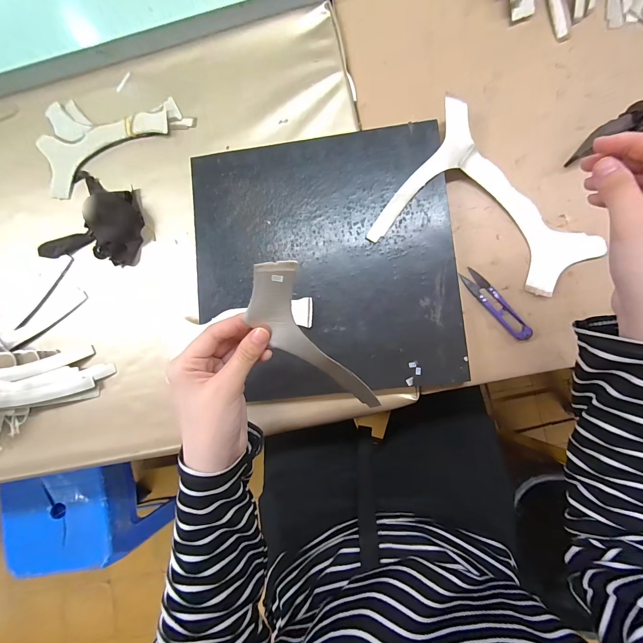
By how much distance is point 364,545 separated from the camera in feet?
1.217

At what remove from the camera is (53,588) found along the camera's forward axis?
1.080 metres

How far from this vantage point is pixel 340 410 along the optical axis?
38.1cm

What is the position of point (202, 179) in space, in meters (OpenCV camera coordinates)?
(-0.144, -0.171, 0.374)

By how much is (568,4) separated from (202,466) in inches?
24.94

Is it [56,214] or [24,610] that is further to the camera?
[24,610]

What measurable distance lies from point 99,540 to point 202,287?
66.7 centimetres

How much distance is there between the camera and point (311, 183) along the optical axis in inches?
14.34

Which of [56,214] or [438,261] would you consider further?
[56,214]

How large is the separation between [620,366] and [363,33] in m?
0.461

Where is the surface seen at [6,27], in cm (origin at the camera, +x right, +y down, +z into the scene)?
(-50.4, -47.1, 49.5)

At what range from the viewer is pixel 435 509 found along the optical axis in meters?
0.497

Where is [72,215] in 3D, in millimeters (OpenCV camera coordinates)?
(-326, -139, 404)

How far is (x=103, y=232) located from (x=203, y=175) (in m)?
0.142

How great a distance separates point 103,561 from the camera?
2.106ft

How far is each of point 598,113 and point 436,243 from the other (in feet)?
0.810

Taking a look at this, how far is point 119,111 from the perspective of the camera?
1.336 ft

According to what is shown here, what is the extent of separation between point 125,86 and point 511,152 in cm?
50.0

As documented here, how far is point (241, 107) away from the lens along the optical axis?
0.406 m

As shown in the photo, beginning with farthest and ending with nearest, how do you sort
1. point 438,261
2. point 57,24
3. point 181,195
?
point 57,24
point 181,195
point 438,261

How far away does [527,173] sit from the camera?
1.200 ft

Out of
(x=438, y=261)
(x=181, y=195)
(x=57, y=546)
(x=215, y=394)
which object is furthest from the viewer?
(x=57, y=546)

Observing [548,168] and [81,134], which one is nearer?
[548,168]
